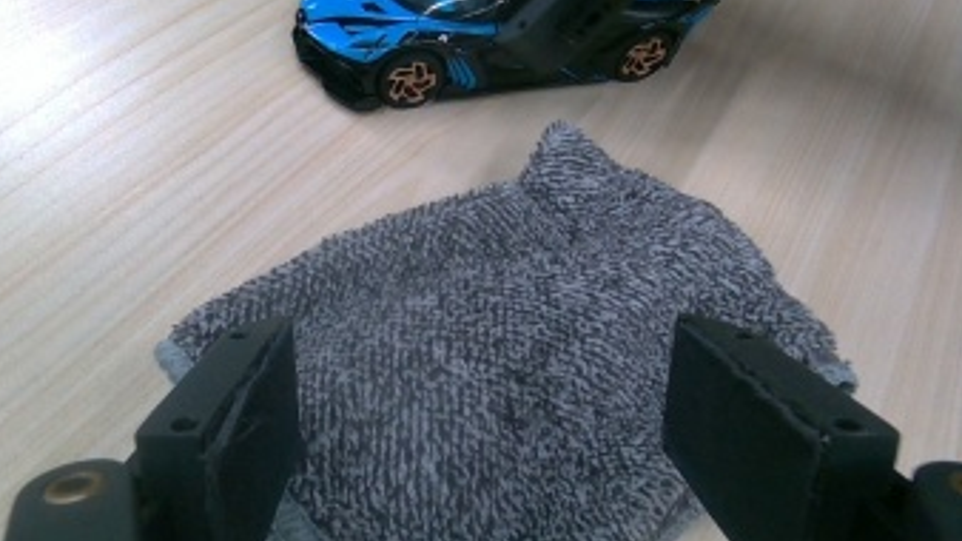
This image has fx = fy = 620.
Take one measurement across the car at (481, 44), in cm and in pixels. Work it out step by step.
Actual span: about 13.9 cm
Edges: (294, 44), (678, 44)
Apparent span = 678 - 294 = 384 px
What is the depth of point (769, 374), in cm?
7.7
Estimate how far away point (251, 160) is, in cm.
19.5
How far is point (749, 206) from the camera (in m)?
0.21
